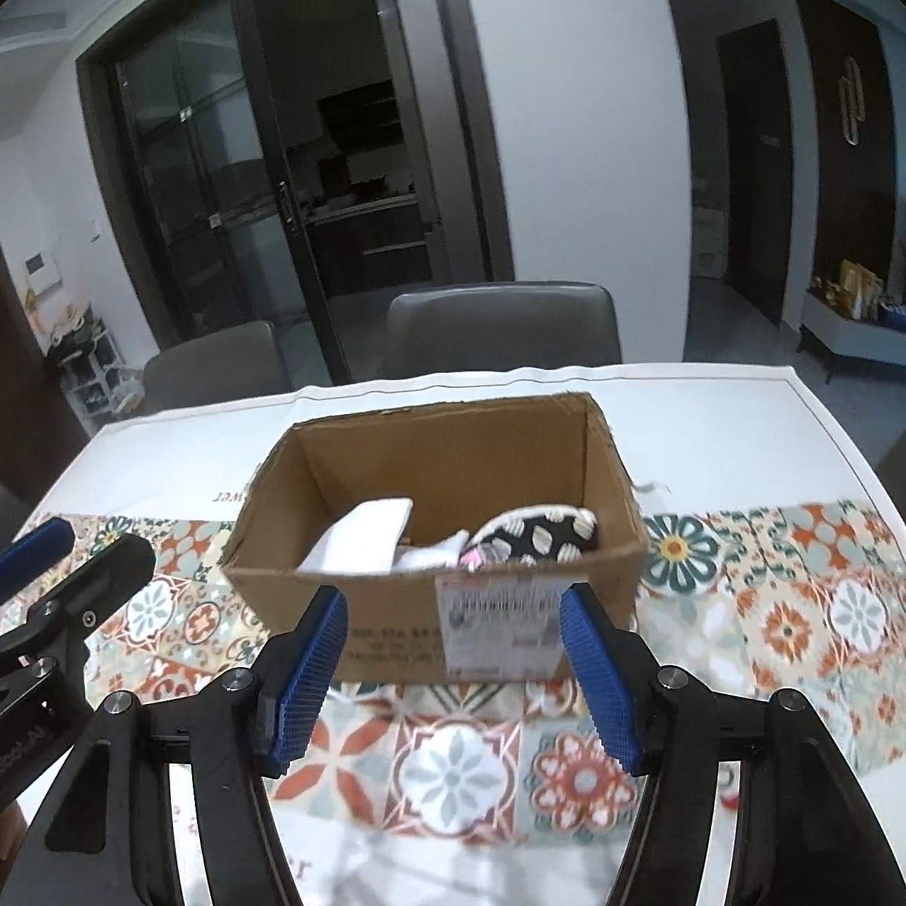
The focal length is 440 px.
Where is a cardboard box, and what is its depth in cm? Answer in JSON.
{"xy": [467, 463], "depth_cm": 33.2}
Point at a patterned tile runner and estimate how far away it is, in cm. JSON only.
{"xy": [806, 597], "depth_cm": 27.7}
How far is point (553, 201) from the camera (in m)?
1.083
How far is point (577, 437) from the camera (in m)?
0.310
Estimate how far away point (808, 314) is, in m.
1.657
